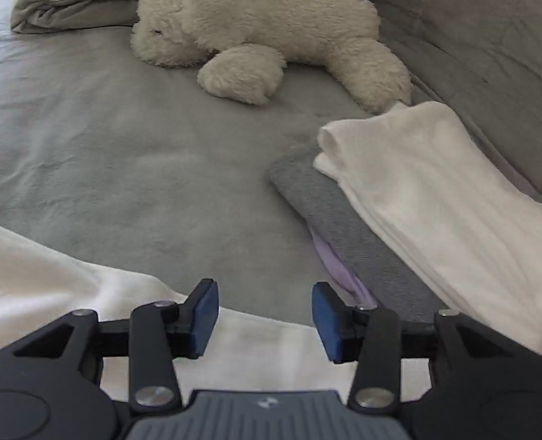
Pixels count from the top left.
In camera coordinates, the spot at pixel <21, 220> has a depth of 0.201 m.
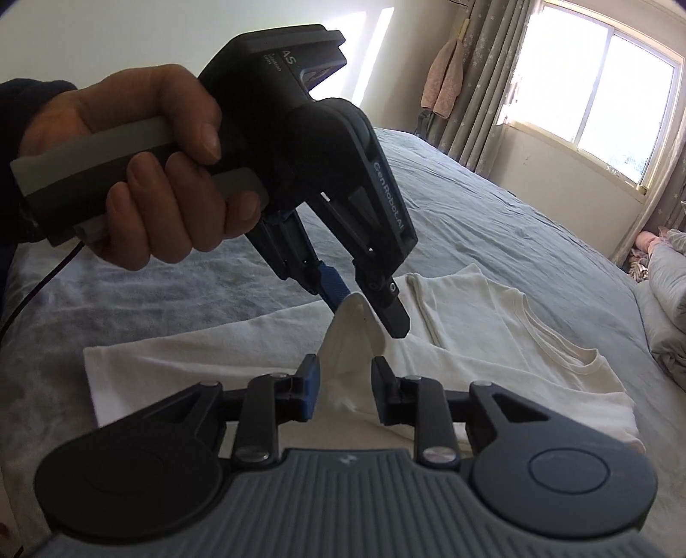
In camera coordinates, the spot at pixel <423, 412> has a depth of 0.073 m.
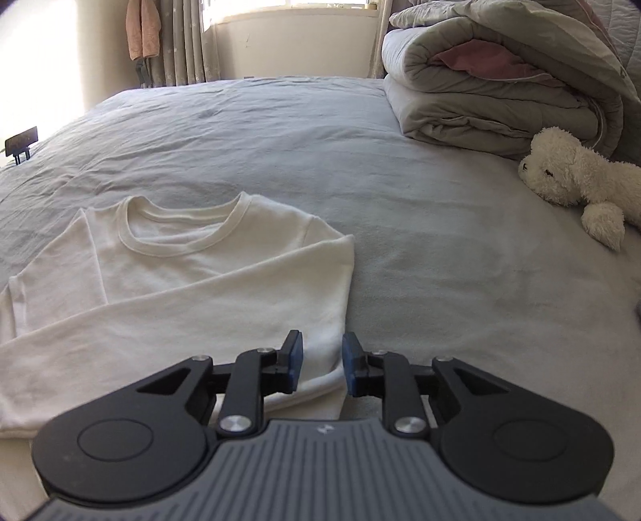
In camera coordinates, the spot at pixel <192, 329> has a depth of 0.138 m.
